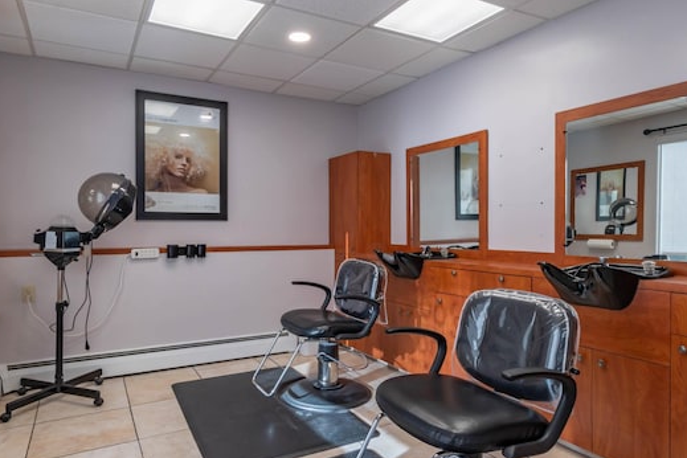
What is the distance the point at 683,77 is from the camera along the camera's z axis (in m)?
2.31

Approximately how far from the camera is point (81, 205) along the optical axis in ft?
10.8

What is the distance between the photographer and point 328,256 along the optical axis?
4781 mm

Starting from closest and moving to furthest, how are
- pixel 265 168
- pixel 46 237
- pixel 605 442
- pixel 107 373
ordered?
pixel 605 442 → pixel 46 237 → pixel 107 373 → pixel 265 168

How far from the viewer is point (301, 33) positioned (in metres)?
3.12

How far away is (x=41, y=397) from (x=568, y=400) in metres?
3.24

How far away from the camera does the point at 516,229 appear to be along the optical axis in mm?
3177

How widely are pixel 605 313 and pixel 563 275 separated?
12.1 inches

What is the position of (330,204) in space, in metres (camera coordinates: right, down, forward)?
(-0.14, -0.26, 4.82)

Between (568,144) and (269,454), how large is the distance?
256cm

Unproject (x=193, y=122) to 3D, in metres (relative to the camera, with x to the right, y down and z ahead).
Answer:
(-1.35, -0.96, 4.11)

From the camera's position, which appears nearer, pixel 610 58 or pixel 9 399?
pixel 610 58

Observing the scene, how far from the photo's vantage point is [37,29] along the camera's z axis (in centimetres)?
303

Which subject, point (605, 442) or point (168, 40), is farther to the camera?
point (168, 40)

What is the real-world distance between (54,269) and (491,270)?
329 cm

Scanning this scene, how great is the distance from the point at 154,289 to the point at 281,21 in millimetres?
2448

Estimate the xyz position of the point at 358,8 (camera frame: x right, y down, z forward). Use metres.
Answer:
(0.09, -1.33, 2.76)

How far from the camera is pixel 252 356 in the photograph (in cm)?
431

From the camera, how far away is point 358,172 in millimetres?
4333

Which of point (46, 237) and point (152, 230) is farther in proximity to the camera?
point (152, 230)

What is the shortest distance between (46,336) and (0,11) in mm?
2307

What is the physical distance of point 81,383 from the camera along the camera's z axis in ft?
11.3

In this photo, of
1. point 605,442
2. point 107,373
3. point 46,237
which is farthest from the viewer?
point 107,373
